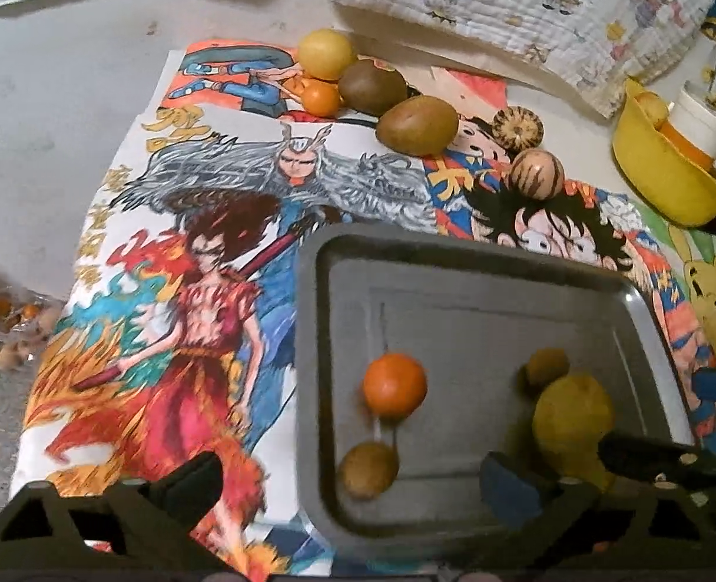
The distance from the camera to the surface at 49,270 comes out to seven hundred twenty-seven millimetres.
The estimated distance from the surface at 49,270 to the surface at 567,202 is eight hundred ninety-seven millimetres.
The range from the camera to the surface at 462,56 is four hundred forty-eight millimetres.
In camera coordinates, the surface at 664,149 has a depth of three hundred seventy-nine millimetres.
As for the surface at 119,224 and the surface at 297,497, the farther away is the surface at 119,224.
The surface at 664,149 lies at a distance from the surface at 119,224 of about five hundred twenty-one millimetres.
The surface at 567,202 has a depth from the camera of three hundred ninety-nine millimetres.
